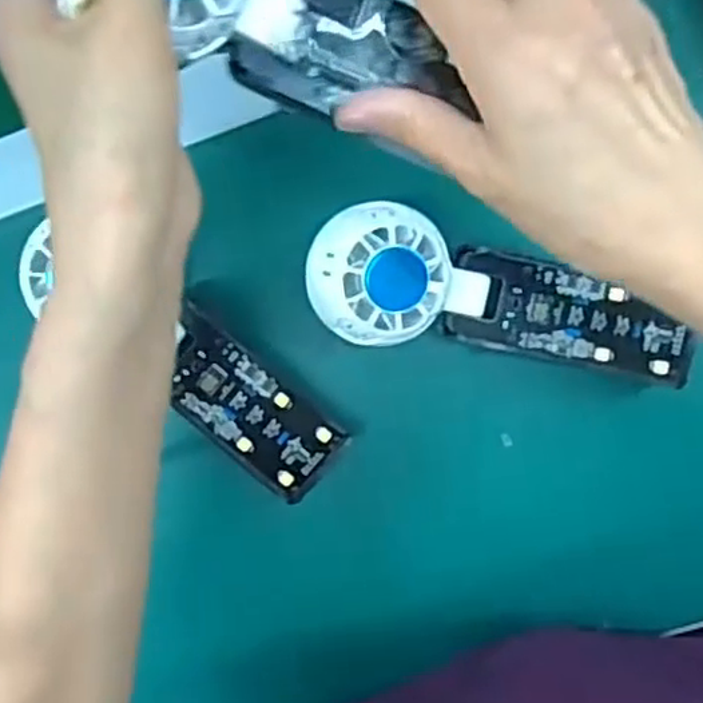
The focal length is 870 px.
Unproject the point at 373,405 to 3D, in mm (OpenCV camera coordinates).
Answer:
(10, 27, 452)

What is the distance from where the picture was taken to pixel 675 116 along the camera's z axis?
0.855 feet

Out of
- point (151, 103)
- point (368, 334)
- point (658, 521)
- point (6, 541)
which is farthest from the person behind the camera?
point (658, 521)

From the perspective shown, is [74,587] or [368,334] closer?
[74,587]

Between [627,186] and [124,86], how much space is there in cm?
14.2

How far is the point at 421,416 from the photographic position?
455 mm

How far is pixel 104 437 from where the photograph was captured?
255 millimetres

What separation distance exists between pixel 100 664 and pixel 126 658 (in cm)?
1.4

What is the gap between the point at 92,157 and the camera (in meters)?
0.231

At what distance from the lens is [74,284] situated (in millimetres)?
242

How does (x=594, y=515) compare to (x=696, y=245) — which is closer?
(x=696, y=245)

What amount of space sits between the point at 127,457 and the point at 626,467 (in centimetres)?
27.2

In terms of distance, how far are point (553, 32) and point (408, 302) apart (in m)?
0.150

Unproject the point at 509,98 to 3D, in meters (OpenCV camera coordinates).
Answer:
(0.044, -0.072, 0.252)

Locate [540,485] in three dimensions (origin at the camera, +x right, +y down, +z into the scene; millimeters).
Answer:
(92, 66, 454)

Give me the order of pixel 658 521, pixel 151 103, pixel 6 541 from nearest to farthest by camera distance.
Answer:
pixel 151 103 < pixel 6 541 < pixel 658 521

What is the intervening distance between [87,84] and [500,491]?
305mm

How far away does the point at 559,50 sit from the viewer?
0.248 metres

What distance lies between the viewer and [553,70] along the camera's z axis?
0.813 feet

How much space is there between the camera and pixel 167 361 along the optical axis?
0.900 feet

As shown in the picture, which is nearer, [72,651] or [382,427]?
[72,651]

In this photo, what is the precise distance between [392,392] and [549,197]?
20.7cm

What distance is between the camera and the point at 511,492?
45.5 centimetres
